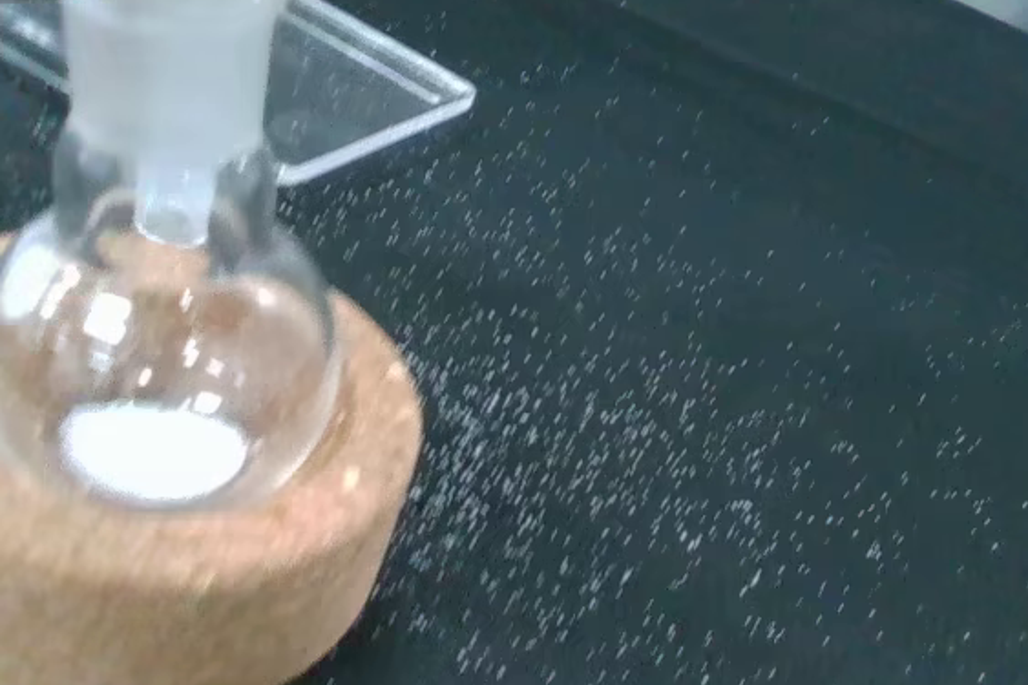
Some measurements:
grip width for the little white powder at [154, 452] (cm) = 1.3
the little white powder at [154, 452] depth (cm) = 15.0
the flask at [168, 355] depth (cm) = 15.1
